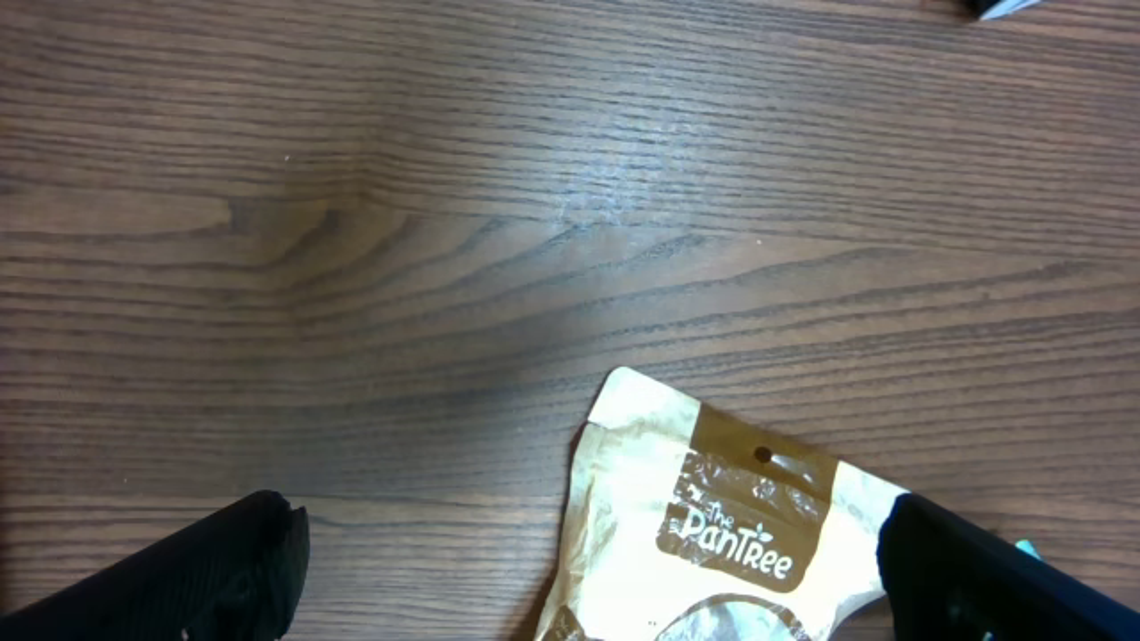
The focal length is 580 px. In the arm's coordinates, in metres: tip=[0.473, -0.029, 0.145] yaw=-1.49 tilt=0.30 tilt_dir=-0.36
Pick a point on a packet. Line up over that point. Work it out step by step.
Packet: pixel (722, 526)
Spot straight below the gripper: (522, 336)
Offset right in the picture: about 0.083 m
Offset up in the picture: about -0.077 m
Picture right, in the arm's axes = (cos(yaw), sin(yaw)) = (cos(-1.49), sin(-1.49)) = (0.081, -0.997)
Picture up, in the arm's axes = (-sin(yaw), cos(yaw)) = (0.997, 0.081)
Move = offset right * picture right + offset up * picture up = 0.083 * (0.081, -0.997) + (-0.077) * (0.997, 0.081) = (-0.070, -0.089) m
Goal = tip + move = (0.473, -0.029) + (-0.070, -0.089) = (0.403, -0.118) m
Distance to move = sqrt((-0.070)^2 + (-0.089)^2) = 0.113 m
Lined up already (within 0.02 m)? 0.113 >= 0.02, so no
